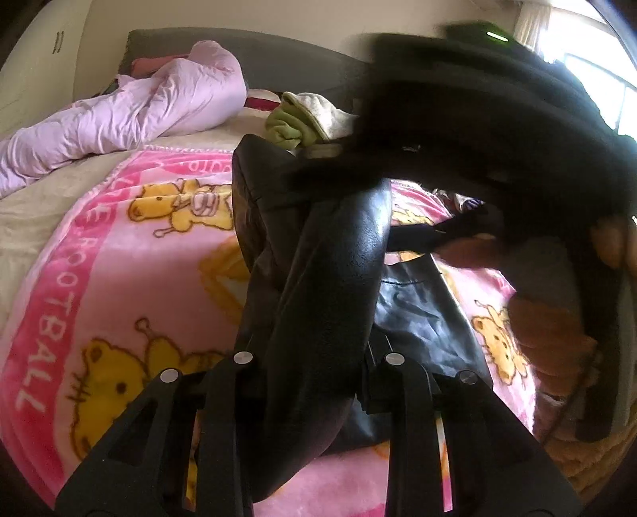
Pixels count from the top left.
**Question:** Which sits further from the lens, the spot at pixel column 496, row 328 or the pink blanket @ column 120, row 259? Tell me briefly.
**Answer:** the spot at pixel column 496, row 328

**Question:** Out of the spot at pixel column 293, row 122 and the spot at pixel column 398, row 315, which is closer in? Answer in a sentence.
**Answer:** The spot at pixel column 398, row 315 is closest.

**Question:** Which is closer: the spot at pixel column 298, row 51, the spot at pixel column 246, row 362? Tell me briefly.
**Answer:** the spot at pixel column 246, row 362

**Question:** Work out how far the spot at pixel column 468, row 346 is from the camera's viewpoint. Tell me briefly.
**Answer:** Looks like 26.6cm.

